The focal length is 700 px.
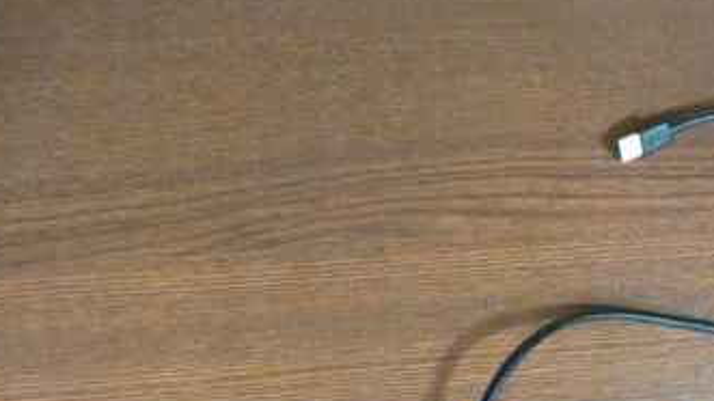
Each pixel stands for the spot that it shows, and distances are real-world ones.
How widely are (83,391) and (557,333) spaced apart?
23.0 centimetres

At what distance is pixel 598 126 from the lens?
39.1 centimetres

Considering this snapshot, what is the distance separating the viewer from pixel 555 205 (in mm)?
374

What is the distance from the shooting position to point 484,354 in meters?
0.35

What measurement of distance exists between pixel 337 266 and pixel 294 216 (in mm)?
33

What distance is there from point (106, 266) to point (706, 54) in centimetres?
35.6

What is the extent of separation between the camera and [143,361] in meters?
0.33

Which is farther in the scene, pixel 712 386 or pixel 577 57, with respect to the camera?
pixel 577 57

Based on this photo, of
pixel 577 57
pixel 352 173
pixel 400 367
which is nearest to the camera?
pixel 400 367

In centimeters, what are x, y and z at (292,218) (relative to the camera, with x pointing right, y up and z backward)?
(-3.3, -0.9, -35.5)

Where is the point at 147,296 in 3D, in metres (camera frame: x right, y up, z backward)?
(-0.101, -0.046, -0.335)

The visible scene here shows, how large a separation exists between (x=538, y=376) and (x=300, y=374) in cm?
11.7

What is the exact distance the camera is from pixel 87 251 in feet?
1.11

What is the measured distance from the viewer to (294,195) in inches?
14.11

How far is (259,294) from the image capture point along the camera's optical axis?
342mm

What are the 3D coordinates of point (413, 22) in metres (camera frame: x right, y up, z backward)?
(0.031, 0.101, -0.397)

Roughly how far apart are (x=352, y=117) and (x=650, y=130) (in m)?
0.16

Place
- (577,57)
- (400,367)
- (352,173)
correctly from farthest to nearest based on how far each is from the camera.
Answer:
(577,57) > (352,173) > (400,367)

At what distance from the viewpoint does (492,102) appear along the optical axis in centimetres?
38.8

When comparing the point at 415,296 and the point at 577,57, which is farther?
the point at 577,57

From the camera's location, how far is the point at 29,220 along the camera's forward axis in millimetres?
338

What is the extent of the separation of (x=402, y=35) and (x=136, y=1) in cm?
14.7
